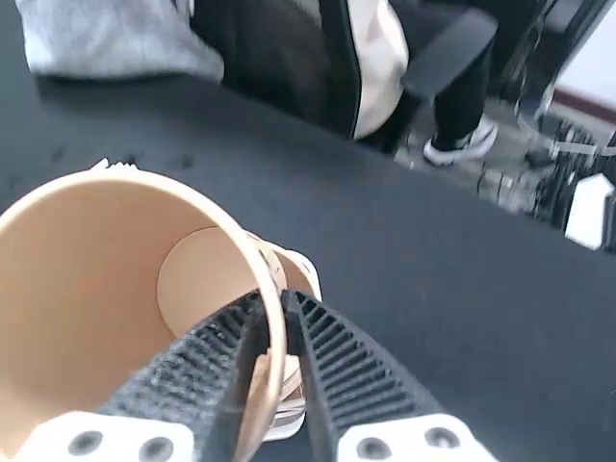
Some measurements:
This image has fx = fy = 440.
Find how much deeper the spot at column 306, row 73 is than the spot at column 61, row 236 in this image.

From the viewpoint, the spot at column 306, row 73 is farther than the spot at column 61, row 236 by approximately 42.7 centimeters.

From where this photo was taken, how far away is the spot at column 453, row 439?

Seen from the camera, the spot at column 453, row 439 lies at a depth of 7.7 centimeters.

Depth of the spot at column 568, row 423 from the viewer?

The distance between the lens and the spot at column 568, row 423 is 38.5 centimeters.

Estimate how far from the lens the spot at column 490, row 279 is.

In this image, the depth of the spot at column 490, row 279 is roughly 44.8 centimeters.

Which one's nearer, the spot at column 428, row 59 or the spot at column 365, row 250?

Between the spot at column 428, row 59 and the spot at column 365, row 250, the one more in the foreground is the spot at column 365, row 250.

what is distance between the spot at column 453, row 439 and the spot at column 428, row 59

The spot at column 453, row 439 and the spot at column 428, row 59 sit about 61.0 centimeters from each other.

